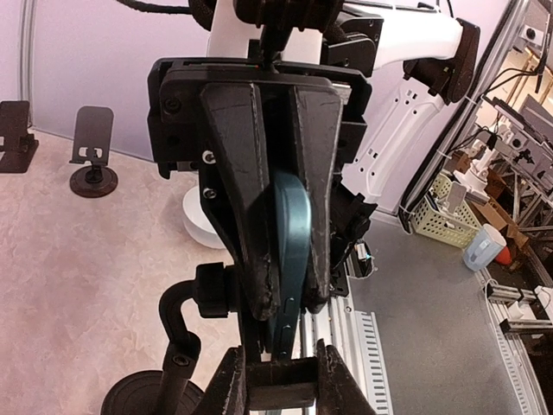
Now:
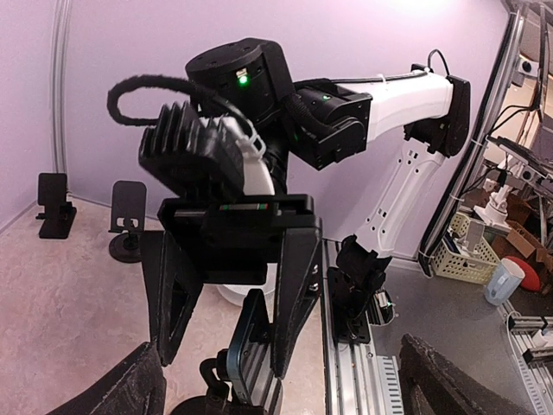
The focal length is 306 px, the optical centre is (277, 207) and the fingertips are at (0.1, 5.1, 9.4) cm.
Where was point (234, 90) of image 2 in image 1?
out of view
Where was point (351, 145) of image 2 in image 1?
[361, 62]
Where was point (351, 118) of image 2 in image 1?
[361, 35]
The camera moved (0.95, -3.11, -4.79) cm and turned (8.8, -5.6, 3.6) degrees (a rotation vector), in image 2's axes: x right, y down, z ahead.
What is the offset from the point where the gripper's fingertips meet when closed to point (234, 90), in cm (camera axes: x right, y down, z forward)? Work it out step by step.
Match in image 1: out of view, so can't triangulate
Estimated depth ≈ 19.5 cm
Right of the camera ≈ -2.9 cm
Down from the camera ≈ -7.9 cm
Offset = (right, down, depth) − fingertips = (-2.9, -7.9, 19.5) − (0.1, 5.1, 9.4) = (-3.0, -13.0, 10.1) cm
Would closing now pinch that exact spot? no
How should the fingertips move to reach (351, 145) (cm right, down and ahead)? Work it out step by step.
Match in image 1: (361, 62)
Lens distortion: too large to triangulate
Estimated depth ≈ 26.0 cm
Right of the camera ≈ 6.5 cm
Down from the camera ≈ -5.5 cm
Offset = (right, down, depth) − fingertips = (6.5, -5.5, 26.0) − (0.1, 5.1, 9.4) = (6.4, -10.6, 16.6) cm
Would closing now pinch that exact spot? no
